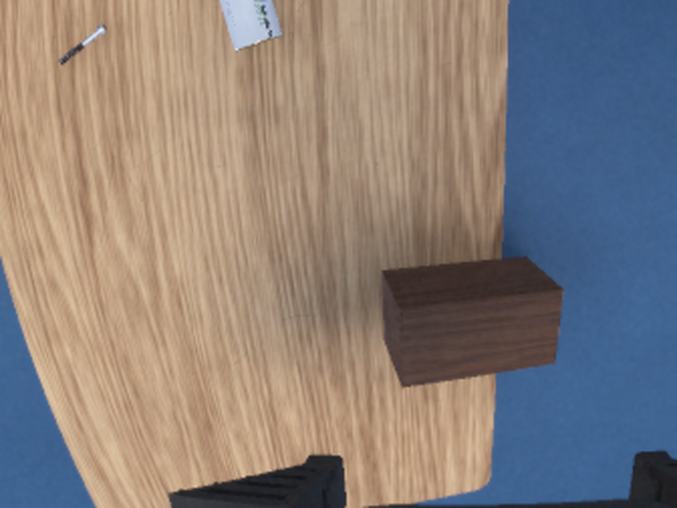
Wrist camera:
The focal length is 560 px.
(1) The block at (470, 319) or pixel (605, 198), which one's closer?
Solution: block at (470, 319)
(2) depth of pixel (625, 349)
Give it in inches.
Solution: 10.9
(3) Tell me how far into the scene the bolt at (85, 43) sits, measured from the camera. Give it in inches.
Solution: 7.6
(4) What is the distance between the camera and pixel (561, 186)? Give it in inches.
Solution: 9.4
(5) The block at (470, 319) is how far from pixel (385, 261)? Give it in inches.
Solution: 1.9
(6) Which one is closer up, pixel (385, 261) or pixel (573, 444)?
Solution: pixel (385, 261)
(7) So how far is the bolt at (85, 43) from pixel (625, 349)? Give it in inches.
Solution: 11.9
